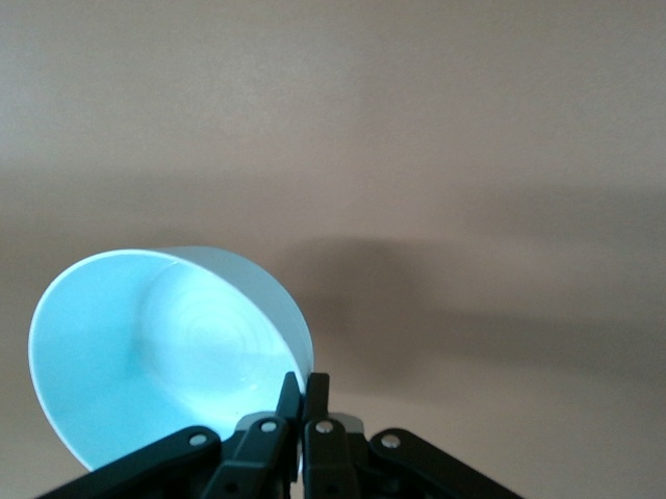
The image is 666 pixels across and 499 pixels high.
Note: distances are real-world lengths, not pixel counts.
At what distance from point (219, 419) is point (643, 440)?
0.273 meters

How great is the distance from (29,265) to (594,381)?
0.455 metres

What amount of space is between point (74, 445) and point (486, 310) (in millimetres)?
236

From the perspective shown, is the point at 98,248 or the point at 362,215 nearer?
the point at 362,215

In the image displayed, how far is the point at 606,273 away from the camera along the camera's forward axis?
0.243 meters

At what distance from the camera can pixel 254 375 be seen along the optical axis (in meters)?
0.195

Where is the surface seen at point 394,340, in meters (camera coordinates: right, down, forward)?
(0.042, 0.064, 0.287)

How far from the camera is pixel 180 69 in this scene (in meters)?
0.272

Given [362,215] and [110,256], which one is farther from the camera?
[362,215]

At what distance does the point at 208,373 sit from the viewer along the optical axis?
20.0 centimetres

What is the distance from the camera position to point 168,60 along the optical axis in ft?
0.892

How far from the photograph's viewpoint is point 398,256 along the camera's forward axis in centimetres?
27.0

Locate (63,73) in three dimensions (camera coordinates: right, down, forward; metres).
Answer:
(-0.200, -0.131, 0.294)

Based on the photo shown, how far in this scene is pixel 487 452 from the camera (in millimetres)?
294

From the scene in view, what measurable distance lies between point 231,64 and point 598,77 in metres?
0.218

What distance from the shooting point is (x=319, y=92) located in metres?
0.254

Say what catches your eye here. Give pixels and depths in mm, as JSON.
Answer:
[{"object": "blue bowl", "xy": [156, 342], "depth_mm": 200}]

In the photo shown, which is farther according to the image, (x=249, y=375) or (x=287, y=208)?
(x=287, y=208)
